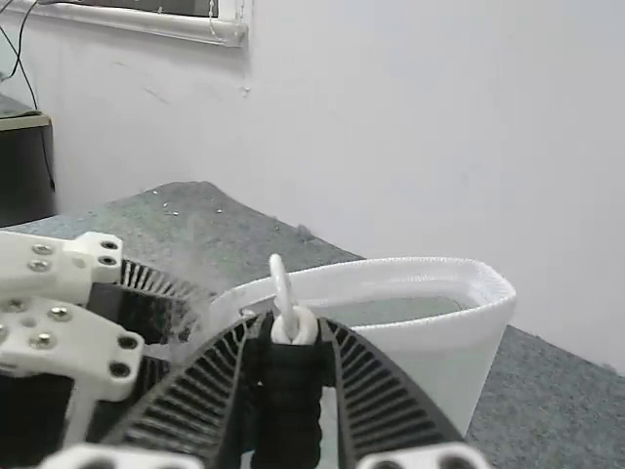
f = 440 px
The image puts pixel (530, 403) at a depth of 17 inches.
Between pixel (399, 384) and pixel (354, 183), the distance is 20 inches.
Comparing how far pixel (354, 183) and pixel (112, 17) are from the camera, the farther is pixel (112, 17).
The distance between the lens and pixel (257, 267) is 23 inches.
